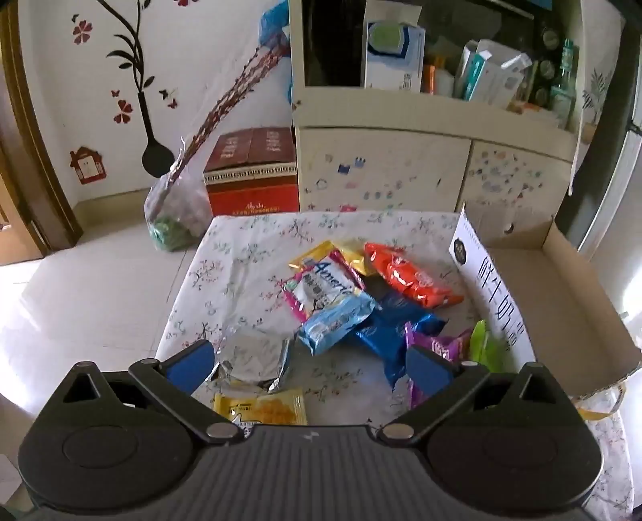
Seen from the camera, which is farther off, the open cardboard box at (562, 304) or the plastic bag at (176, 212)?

plastic bag

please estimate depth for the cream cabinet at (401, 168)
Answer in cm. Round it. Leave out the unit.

42

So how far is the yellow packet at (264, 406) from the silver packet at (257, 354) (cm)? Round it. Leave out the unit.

5

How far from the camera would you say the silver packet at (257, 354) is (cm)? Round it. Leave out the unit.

27

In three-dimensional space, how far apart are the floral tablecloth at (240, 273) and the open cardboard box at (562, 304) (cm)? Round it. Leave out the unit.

45

